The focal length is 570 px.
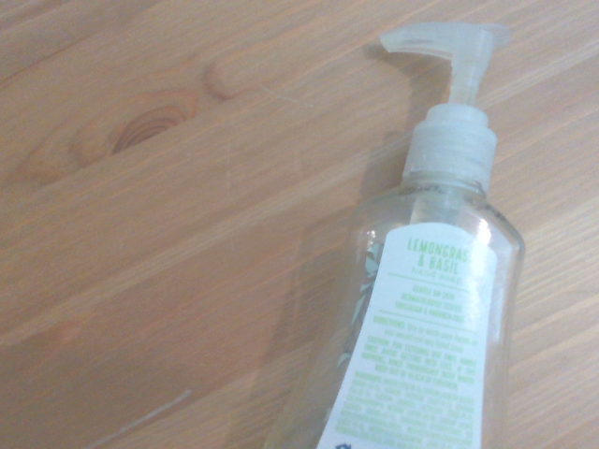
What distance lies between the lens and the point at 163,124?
20.8 cm

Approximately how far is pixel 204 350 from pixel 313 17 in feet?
0.420

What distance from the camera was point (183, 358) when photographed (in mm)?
196

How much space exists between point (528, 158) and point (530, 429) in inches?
3.68

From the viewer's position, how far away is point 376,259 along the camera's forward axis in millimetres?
167

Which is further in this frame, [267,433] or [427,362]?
[267,433]

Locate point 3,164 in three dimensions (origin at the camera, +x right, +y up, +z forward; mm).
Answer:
(-106, 22, 206)

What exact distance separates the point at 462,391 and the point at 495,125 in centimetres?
9.8

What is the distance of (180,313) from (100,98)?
0.276 feet

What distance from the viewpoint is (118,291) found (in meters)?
0.200

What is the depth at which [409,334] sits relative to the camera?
16.1 centimetres

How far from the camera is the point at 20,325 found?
198 millimetres

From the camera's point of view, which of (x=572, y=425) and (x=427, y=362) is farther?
(x=572, y=425)

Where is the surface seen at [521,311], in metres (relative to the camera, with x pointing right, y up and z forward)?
(0.076, -0.030, 0.197)

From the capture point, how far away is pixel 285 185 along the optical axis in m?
0.204

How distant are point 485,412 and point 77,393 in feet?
0.434

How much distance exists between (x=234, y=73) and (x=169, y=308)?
89 millimetres

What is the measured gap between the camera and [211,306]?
19.9 cm

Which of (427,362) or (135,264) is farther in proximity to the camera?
(135,264)

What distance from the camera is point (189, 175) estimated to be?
20.5 centimetres

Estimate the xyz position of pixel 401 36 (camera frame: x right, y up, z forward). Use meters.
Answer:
(0.037, 0.068, 0.206)
